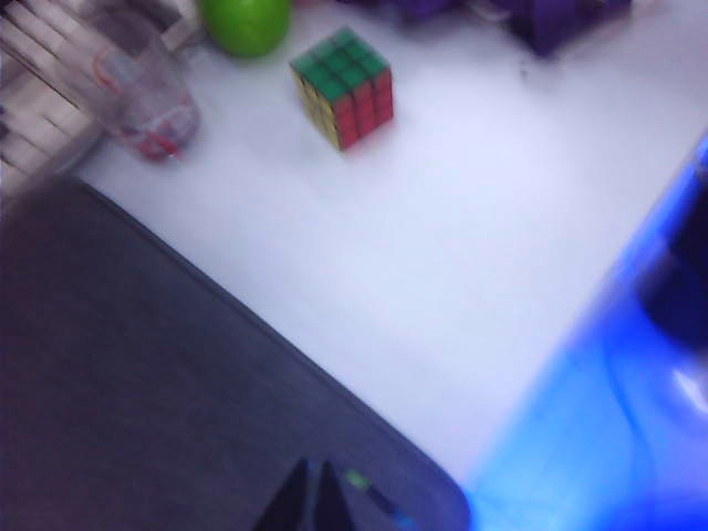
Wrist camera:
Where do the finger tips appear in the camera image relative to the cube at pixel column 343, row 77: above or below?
The finger tips appear below the cube at pixel column 343, row 77 in the camera image.
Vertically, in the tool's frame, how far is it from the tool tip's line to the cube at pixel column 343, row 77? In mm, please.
In the tool frame, the cube at pixel column 343, row 77's up/down displacement from the approach line is 21 mm up.
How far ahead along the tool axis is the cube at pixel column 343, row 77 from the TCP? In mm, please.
The forward distance from the fingertips along the gripper's pointing direction to the cube at pixel column 343, row 77 is 333 mm.
